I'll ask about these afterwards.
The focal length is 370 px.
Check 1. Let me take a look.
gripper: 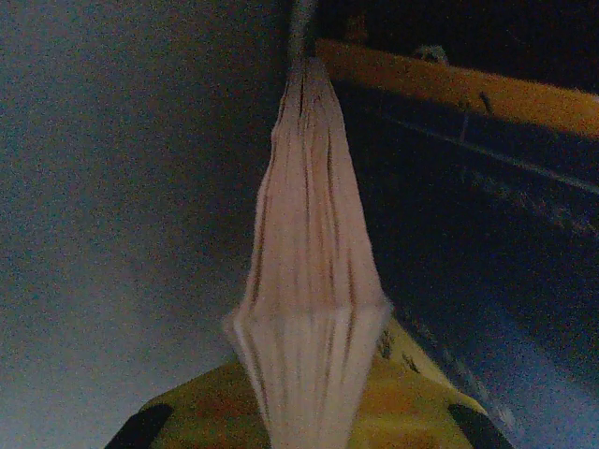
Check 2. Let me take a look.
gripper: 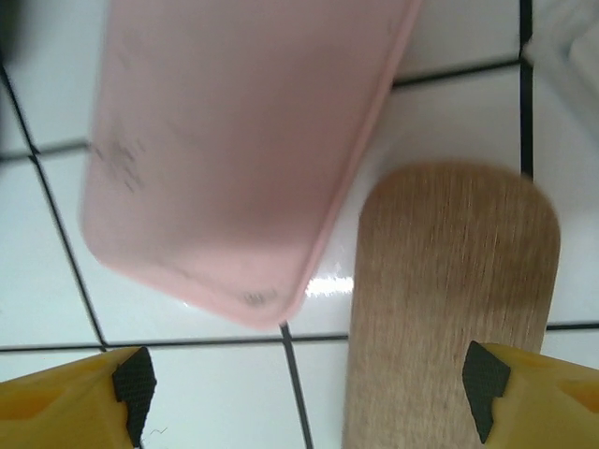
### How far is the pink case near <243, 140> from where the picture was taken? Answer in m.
0.123 meters

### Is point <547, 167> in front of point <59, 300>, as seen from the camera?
yes

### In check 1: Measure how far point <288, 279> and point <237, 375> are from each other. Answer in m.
0.030 meters

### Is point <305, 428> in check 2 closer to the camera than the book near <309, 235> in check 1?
no

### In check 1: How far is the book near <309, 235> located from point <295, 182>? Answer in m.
0.011 meters

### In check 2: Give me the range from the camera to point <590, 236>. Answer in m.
0.132 meters

